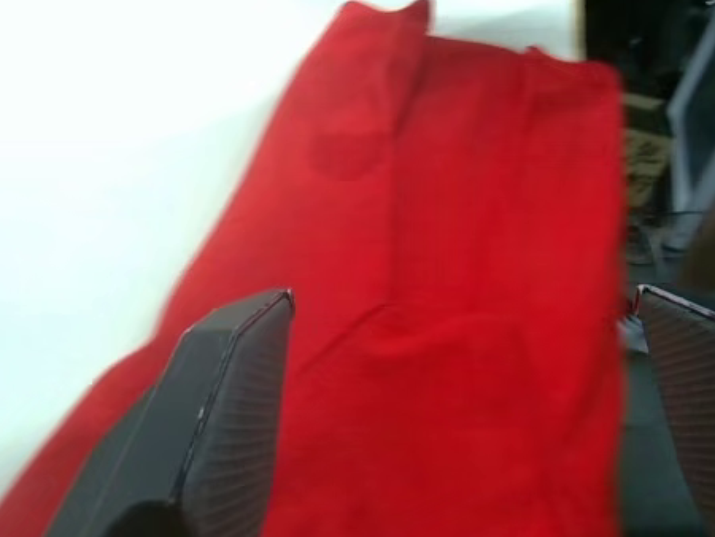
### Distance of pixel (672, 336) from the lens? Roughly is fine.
90mm

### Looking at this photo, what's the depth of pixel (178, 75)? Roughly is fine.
355mm

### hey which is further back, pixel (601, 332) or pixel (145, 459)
pixel (601, 332)

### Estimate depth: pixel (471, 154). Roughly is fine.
304mm

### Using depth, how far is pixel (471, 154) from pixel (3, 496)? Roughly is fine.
230mm

